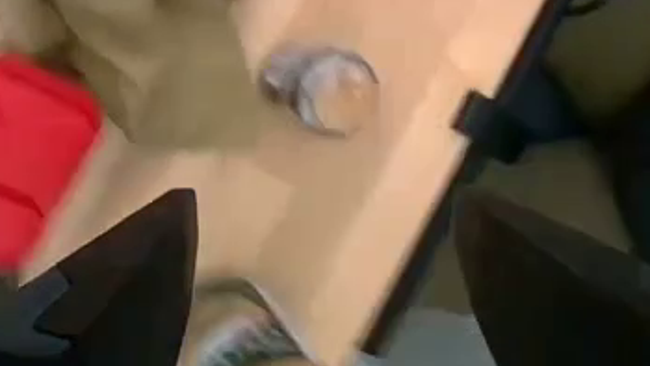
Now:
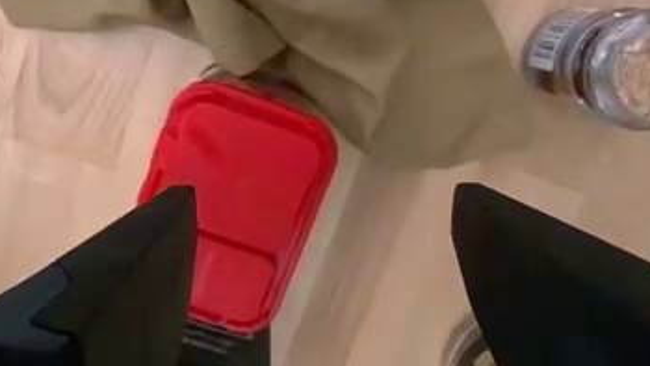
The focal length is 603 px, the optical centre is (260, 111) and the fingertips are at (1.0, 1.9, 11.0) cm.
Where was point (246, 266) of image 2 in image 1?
[16, 214]
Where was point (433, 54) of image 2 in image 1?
[192, 61]
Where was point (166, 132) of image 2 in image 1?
out of view
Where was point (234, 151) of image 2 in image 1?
[18, 117]
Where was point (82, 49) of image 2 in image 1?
out of view
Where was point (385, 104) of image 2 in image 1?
[148, 95]
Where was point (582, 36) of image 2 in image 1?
[299, 64]
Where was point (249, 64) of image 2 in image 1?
[37, 45]
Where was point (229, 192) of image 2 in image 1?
[10, 151]
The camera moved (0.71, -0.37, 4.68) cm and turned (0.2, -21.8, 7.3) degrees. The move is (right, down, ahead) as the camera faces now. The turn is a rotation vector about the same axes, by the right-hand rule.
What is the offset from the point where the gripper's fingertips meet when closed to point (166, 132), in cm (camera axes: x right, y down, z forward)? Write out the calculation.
Same point in image 1: out of view, so can't triangulate
Depth by eye ≈ 15.9 cm
Right of the camera = (x - centre x) * depth / focal length = (166 - 260) * 15.9 / 603 = -2.5 cm
Down from the camera = (y - centre y) * depth / focal length = (132 - 111) * 15.9 / 603 = 0.6 cm
Offset = (right, down, depth) - fingertips = (-2.5, 0.6, 15.9) - (1.0, 1.9, 11.0) = (-3.5, -1.3, 4.9) cm
Between the fingers? no
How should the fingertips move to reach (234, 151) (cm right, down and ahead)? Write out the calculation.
Same point in image 1: (18, 117)
Lens distortion: small
Without the rotation = (18, 117) rotated by (-0.2, 21.8, -7.3) degrees = (261, 133)
Disparity in x = 261 - 234 = 27 px
Pixels from centre = 261 - 260 = 1 px
Depth = (focal length * move right - pixels from centre * move ahead) / disparity = (603 * 0.71 - 1 * 4.68) / 27 = (428.13 - 4.68) / 27 = 423.45 / 27 = 15.7 cm
Right of the camera = (x - centre x) * depth / focal length = (234 - 260) * 15.7 / 603 = -0.7 cm
Down from the camera = (y - centre y) * depth / focal length = (151 - 111) * 15.7 / 603 = 1.0 cm
Offset = (right, down, depth) - fingertips = (-0.7, 1.0, 15.7) - (1.0, 1.9, 11.0) = (-1.7, -0.9, 4.7) cm
Between the fingers? no
